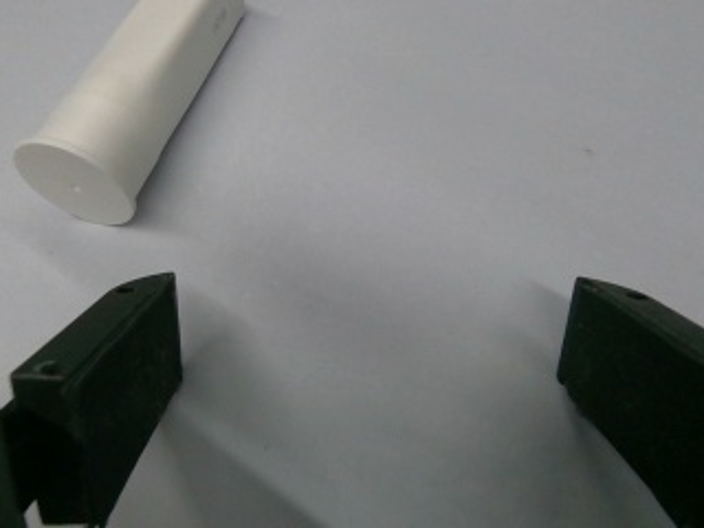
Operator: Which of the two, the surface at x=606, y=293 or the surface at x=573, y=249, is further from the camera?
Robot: surface at x=573, y=249
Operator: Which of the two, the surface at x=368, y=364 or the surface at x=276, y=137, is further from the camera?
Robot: surface at x=276, y=137
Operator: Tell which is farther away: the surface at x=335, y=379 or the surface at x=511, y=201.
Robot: surface at x=511, y=201
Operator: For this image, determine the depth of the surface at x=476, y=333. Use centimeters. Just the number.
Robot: 10.8
